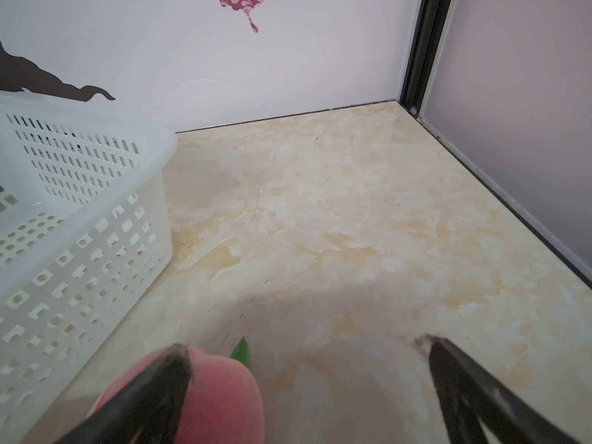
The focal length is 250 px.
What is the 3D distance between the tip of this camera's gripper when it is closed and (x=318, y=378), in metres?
0.086

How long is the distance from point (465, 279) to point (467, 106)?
0.277 metres

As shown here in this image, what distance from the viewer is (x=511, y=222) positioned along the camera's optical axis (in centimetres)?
23.4

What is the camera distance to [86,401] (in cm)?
16.8

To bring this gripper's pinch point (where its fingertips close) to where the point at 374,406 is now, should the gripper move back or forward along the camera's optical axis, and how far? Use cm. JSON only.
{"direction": "forward", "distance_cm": 5.8}

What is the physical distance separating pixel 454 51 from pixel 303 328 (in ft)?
1.405

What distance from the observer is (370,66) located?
1.348 feet

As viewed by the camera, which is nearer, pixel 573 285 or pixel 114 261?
pixel 114 261

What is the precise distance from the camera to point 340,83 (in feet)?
1.381

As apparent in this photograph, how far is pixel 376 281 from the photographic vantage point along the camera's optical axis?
20.7cm

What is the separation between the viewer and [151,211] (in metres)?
0.173

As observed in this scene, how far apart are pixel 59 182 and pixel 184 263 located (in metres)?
0.160

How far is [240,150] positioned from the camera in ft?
1.130

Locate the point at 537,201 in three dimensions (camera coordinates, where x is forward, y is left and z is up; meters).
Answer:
(0.280, -0.288, 0.023)

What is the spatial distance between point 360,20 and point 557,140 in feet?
0.981

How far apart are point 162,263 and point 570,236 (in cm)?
41.1

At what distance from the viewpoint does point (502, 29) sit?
0.284m

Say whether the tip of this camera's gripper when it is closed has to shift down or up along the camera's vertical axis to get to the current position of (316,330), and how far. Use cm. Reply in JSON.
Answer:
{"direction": "down", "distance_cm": 2.7}

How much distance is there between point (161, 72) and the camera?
37.4 centimetres

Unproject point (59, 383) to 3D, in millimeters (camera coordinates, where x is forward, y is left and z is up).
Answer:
(166, 147, -94)

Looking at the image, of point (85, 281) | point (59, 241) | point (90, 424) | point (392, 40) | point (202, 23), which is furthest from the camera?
point (392, 40)

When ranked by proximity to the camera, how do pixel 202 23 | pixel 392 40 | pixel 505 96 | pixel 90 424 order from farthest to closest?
pixel 392 40 > pixel 202 23 > pixel 505 96 > pixel 90 424

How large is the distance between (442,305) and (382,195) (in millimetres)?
121

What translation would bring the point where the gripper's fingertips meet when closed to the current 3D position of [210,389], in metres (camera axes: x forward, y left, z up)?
(0.012, 0.041, -0.018)

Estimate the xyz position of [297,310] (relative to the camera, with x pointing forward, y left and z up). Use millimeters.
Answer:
(196, -2, -64)

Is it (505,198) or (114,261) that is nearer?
(114,261)

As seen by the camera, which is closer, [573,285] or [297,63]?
[573,285]
